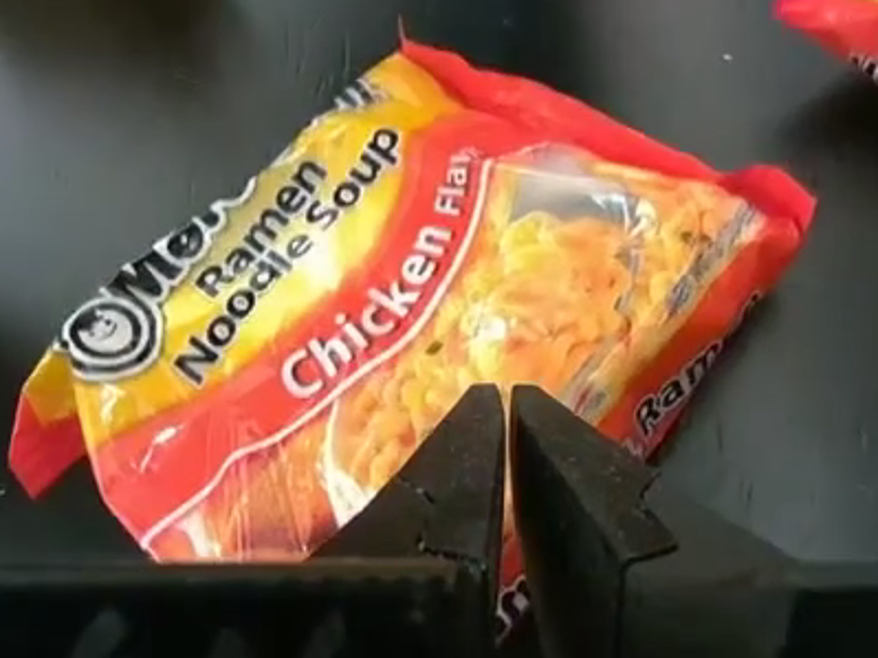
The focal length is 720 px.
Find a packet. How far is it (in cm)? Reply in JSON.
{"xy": [474, 238], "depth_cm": 14.0}
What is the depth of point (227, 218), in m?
0.157
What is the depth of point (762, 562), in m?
0.057
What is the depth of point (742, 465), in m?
0.140
